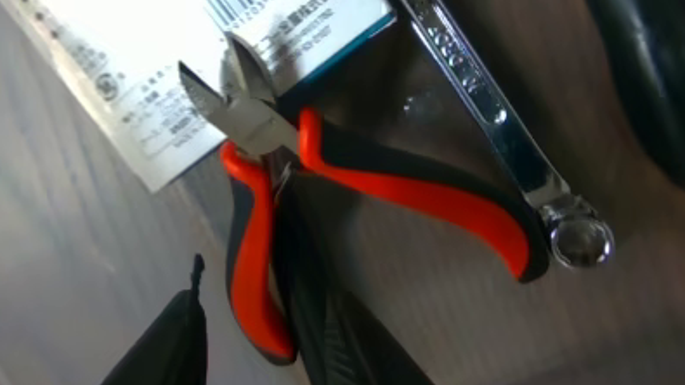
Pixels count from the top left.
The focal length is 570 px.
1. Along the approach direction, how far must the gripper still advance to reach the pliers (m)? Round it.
0.05 m
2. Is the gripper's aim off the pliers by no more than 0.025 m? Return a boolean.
True
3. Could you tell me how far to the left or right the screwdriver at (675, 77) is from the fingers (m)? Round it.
Right by 0.09 m
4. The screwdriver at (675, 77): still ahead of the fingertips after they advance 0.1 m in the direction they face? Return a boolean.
False
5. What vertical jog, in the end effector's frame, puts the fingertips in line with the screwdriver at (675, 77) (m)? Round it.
Up by 0.03 m
